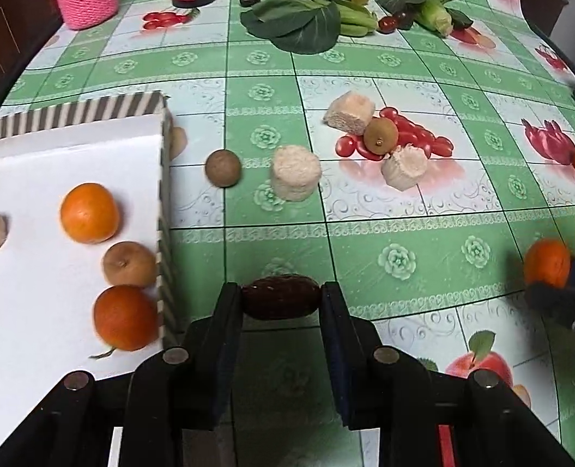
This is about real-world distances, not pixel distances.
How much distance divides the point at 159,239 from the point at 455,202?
7.26 inches

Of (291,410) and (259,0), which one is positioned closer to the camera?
(291,410)

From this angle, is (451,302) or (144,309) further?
(451,302)

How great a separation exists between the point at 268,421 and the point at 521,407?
0.114 m

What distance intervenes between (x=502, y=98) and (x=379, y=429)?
327mm

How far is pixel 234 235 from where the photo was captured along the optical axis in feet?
0.611

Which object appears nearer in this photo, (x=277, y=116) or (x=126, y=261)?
(x=126, y=261)

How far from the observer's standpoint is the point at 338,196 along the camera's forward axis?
0.203 m

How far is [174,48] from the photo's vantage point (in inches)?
10.73

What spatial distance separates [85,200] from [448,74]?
0.332m

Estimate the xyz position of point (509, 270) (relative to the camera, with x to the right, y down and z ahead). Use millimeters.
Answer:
(146, 27, 185)

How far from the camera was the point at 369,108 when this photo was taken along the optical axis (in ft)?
0.694

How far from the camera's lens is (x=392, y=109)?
0.804 ft

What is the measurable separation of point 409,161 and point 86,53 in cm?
33.3

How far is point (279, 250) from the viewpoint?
18.4 cm

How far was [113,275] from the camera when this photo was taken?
0.472 ft

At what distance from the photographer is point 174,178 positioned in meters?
0.201

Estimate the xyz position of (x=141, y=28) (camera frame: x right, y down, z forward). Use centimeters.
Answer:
(-16.1, -22.3, 29.5)

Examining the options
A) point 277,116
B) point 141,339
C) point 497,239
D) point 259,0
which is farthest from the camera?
point 259,0

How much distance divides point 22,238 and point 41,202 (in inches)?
1.10

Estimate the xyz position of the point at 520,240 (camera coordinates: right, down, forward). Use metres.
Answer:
(0.165, 0.008, 0.197)

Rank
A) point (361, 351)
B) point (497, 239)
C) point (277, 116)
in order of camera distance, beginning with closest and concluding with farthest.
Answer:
point (361, 351)
point (497, 239)
point (277, 116)

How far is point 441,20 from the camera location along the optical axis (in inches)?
12.01
